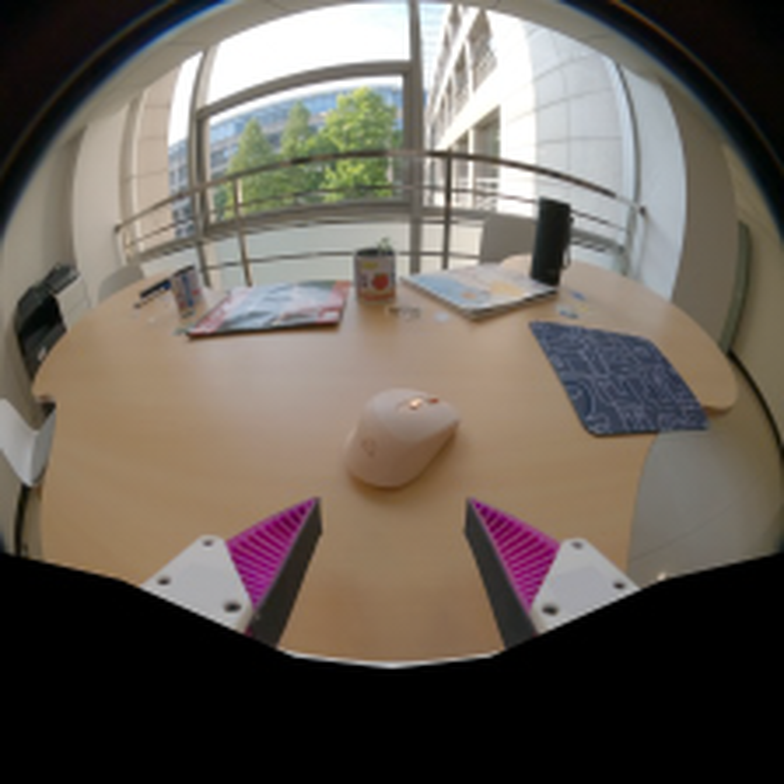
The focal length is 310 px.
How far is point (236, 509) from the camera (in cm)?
21.6
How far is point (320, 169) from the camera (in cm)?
142.8
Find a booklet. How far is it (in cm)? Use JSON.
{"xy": [309, 302], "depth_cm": 50.5}
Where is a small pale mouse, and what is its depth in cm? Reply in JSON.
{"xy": [397, 435], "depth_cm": 23.8}
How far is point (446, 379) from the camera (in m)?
0.346
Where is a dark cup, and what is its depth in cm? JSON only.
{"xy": [554, 225], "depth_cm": 54.3}
